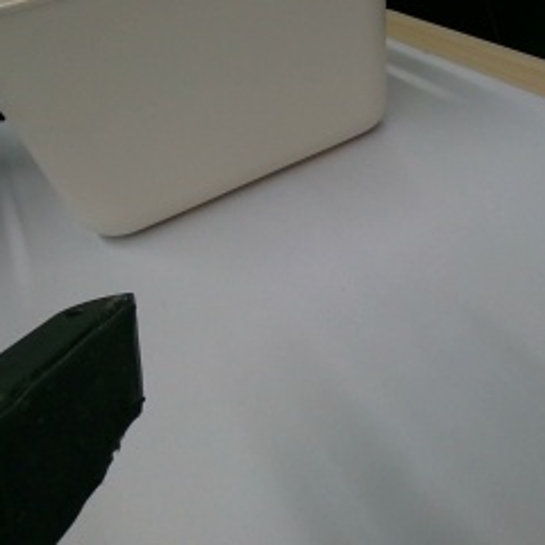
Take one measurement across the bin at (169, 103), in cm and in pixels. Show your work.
True span ~ 24.0 cm
Edges: (7, 118), (380, 118)
Span in pixels = 380 - 7 = 373 px
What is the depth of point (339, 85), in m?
0.34
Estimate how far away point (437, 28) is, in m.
0.58
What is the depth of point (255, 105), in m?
0.31
